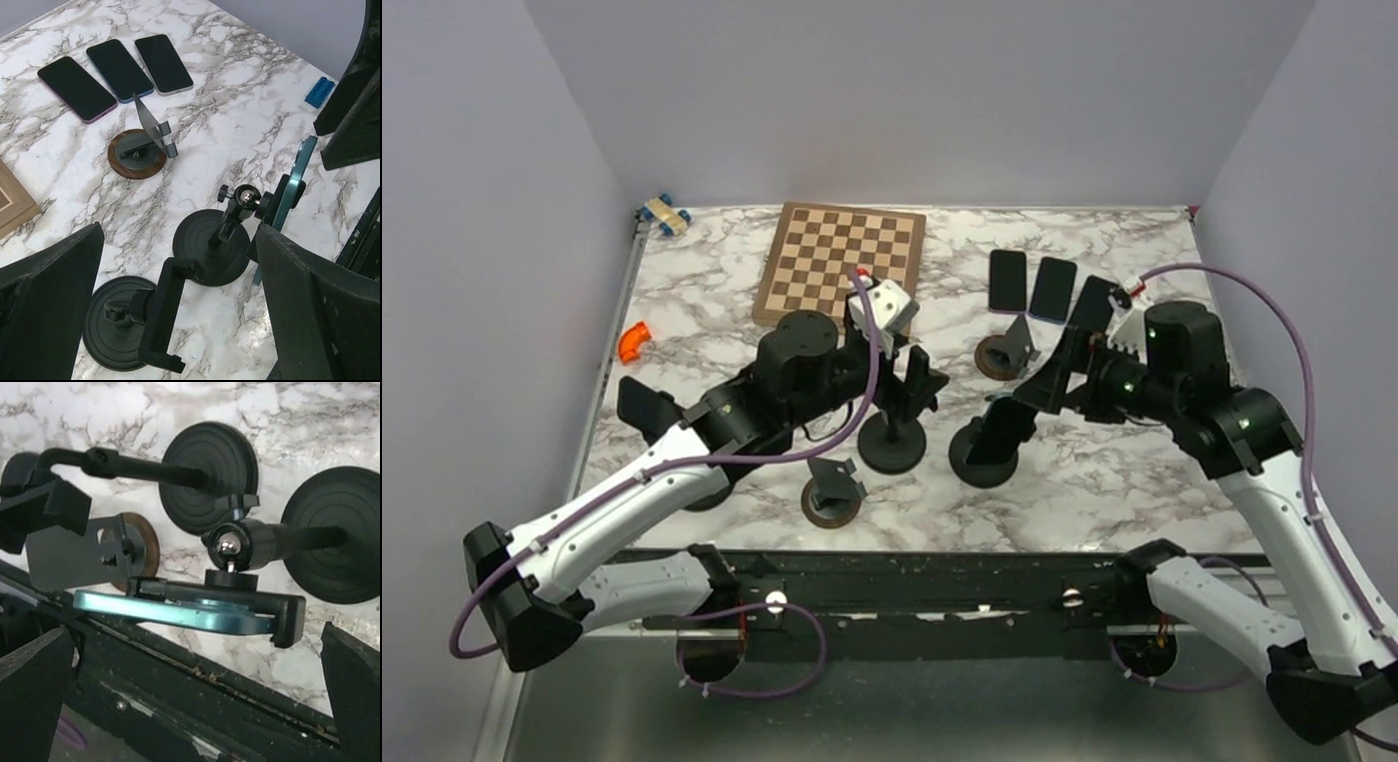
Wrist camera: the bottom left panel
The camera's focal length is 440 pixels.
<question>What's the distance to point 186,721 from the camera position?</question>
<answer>0.479 metres</answer>
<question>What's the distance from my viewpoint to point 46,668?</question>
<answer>0.128 metres</answer>
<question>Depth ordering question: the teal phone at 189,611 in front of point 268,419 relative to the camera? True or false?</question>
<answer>True</answer>
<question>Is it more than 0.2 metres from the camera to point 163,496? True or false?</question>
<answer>True</answer>
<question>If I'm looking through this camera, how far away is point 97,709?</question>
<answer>0.569 metres</answer>
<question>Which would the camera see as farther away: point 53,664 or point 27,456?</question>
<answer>Point 27,456</answer>
